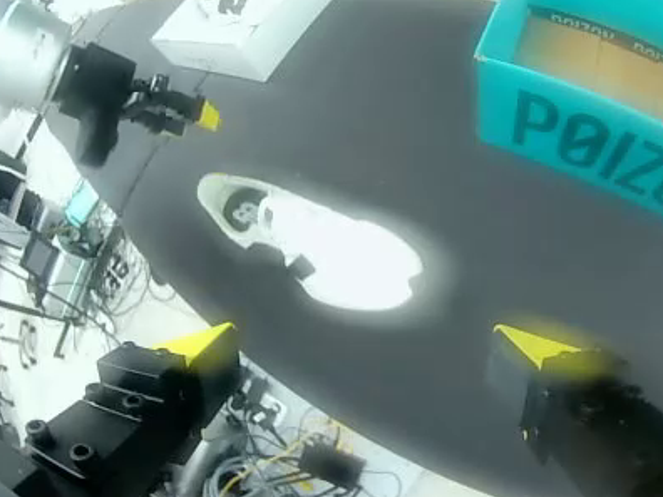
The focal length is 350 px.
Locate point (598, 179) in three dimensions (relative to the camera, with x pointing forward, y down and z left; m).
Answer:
(0.334, -0.074, -0.323)

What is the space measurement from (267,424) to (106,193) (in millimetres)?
862

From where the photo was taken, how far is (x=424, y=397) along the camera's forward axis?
37.6 centimetres

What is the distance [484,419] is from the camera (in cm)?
34.4

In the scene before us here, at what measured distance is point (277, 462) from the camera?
1.027m

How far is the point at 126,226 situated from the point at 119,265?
4.287 feet

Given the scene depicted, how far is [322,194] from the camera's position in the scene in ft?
1.609

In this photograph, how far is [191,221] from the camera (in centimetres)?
57.3

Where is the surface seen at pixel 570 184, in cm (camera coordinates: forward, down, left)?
(36.4, -7.2, -29.7)

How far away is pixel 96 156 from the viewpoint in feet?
0.940

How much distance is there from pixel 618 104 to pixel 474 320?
27.8 cm

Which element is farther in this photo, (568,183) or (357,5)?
(357,5)

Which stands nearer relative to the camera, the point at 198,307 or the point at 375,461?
the point at 198,307

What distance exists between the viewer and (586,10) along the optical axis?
1.137 feet

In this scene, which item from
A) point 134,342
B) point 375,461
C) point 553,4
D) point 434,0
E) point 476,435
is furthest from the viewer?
point 134,342

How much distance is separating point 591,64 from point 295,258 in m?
0.533

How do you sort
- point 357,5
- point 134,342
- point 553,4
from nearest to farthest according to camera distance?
1. point 553,4
2. point 357,5
3. point 134,342

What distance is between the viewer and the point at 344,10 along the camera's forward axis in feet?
1.922

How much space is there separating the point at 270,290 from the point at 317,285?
7.1 centimetres

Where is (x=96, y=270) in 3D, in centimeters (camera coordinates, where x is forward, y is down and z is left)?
(174.9, 17.2, 138.6)

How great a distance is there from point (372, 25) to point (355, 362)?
55.8 cm

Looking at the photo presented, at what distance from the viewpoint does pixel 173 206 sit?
0.602m

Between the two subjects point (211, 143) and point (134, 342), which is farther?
point (134, 342)
